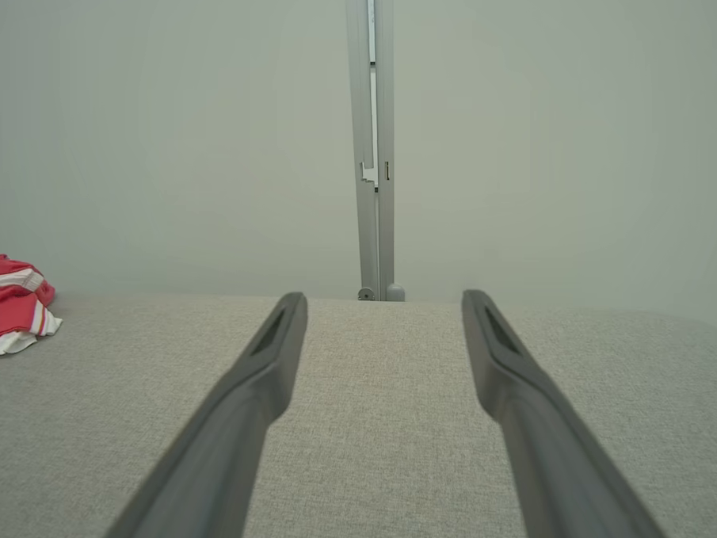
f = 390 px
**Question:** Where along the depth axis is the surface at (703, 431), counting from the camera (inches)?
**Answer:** 11.1 inches

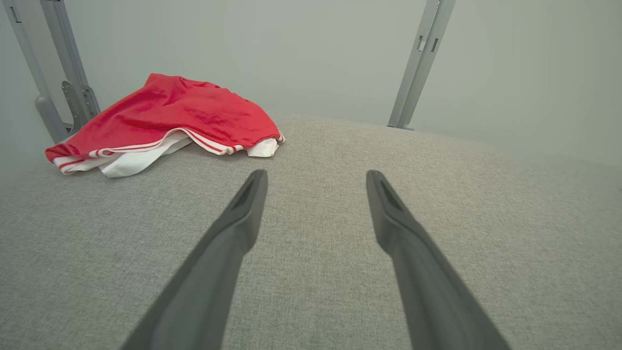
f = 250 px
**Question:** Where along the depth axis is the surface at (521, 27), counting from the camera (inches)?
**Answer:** 21.1 inches

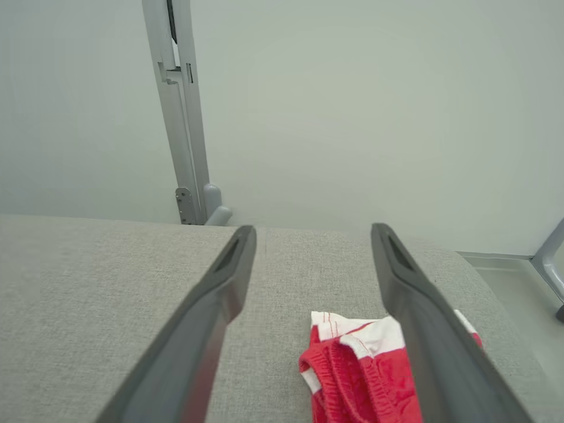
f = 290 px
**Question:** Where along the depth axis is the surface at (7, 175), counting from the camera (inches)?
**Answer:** 23.1 inches

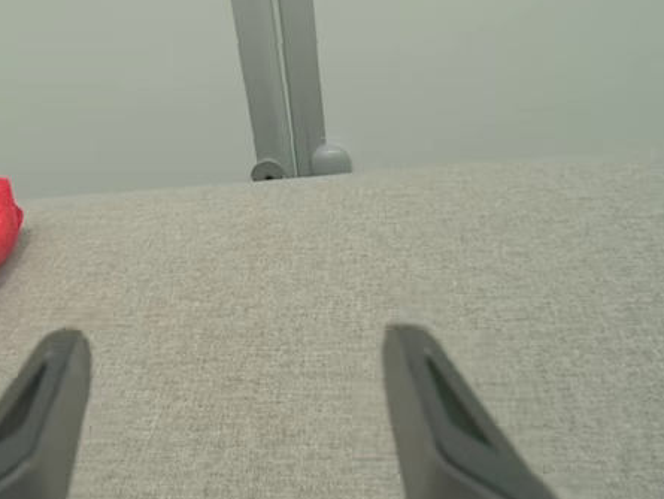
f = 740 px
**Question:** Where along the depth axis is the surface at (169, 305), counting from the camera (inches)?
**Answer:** 12.0 inches

